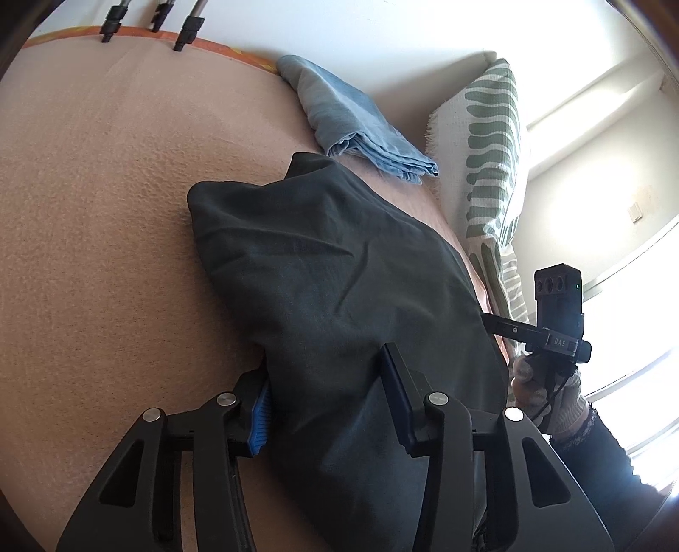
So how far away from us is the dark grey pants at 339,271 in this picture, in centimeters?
roughly 12.9 cm
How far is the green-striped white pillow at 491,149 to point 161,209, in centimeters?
roughly 61.8 cm
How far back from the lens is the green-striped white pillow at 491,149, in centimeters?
roughly 45.2 cm
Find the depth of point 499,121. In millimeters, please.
roughly 425 mm
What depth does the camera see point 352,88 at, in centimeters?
roughly 39.5 cm
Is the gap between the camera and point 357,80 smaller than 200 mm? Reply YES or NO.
NO
